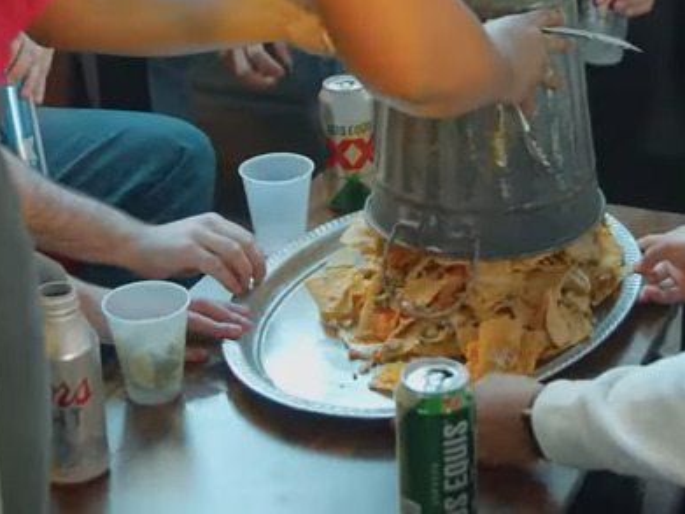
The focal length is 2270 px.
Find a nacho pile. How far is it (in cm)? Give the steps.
Location: (484, 316)
Edges: (319, 309), (617, 288)
Size in pixels = sqrt((617 - 319)**2 + (309 - 288)**2) = 299 px
Real size ~ 32.1 cm
Depth = focal length * real size / size in pixels = 2270 * 32.1 / 299 = 243.7 cm
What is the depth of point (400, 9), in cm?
205.5
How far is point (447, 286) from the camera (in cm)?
244.5
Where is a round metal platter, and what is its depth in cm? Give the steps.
Location: (324, 358)
Edges: (223, 348), (633, 306)
Size in pixels = sqrt((633 - 223)**2 + (348 - 306)**2) = 412 px
Real size ~ 44.4 cm
Depth = focal length * real size / size in pixels = 2270 * 44.4 / 412 = 244.6 cm
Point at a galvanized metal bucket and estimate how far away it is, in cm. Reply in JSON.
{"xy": [491, 142], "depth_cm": 240.6}
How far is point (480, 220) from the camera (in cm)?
242.7
